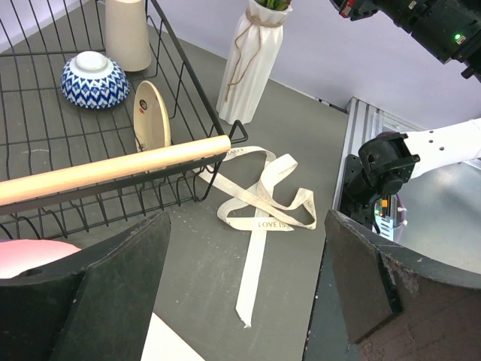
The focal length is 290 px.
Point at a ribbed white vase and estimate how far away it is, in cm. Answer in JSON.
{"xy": [256, 43], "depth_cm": 46.1}
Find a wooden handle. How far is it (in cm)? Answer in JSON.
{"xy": [35, 186], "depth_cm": 24.2}
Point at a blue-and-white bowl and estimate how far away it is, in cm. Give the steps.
Pixel: (94, 80)
Opposite edges: (95, 52), (95, 108)
Size in the image = 108 - 52 = 56 px
Physical size ≈ 9.8 cm
Distance from the camera = focal length · physical size / size in the image = 290 · 9.8 / 56 = 50.8 cm
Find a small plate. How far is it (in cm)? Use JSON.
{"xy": [151, 116], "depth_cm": 46.7}
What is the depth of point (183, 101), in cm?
60.9
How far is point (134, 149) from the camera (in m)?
0.51
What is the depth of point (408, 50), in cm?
65.6
